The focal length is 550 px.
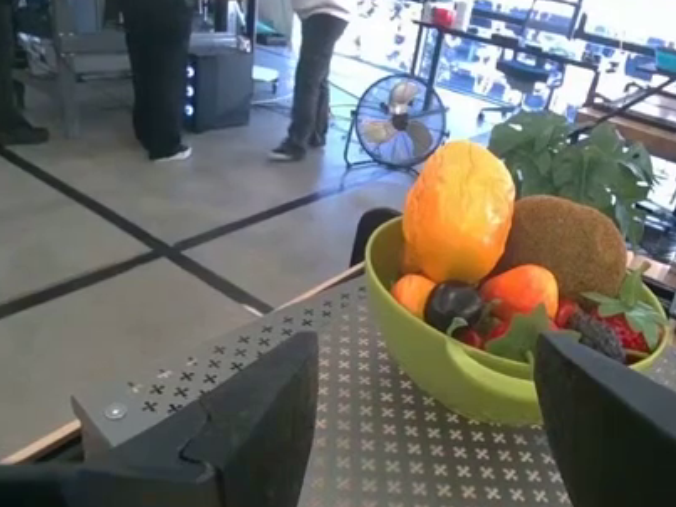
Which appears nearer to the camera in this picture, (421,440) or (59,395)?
(421,440)

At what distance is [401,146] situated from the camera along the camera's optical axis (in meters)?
3.388

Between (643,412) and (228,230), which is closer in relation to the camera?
(643,412)

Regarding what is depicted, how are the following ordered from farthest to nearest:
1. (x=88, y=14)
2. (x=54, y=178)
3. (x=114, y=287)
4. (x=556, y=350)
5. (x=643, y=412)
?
(x=88, y=14) > (x=54, y=178) > (x=114, y=287) > (x=556, y=350) > (x=643, y=412)

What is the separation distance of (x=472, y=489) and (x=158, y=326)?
176.8 centimetres

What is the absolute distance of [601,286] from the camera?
0.248m

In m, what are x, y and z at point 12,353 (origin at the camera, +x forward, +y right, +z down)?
(1.693, -0.963, 0.298)

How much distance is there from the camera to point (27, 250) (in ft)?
7.179

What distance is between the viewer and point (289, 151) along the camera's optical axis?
3.484 metres

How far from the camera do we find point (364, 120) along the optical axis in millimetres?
3446

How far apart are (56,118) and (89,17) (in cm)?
66.9

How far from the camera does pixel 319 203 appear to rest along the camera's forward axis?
2.925m

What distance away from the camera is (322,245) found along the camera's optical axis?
2.527 meters

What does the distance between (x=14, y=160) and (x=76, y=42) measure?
837 millimetres

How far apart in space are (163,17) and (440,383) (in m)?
3.000

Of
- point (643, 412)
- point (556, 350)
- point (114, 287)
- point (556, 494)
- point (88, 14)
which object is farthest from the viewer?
point (88, 14)

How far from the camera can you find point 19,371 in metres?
1.633

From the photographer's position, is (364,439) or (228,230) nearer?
(364,439)

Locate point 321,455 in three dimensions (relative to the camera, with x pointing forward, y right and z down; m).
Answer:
(0.248, -0.007, 0.092)

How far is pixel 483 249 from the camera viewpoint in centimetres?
23.9

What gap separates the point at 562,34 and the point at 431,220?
4.171 m

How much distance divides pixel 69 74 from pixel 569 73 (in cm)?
311.2

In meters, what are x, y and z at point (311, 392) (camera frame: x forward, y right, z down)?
(0.095, -0.004, 0.024)
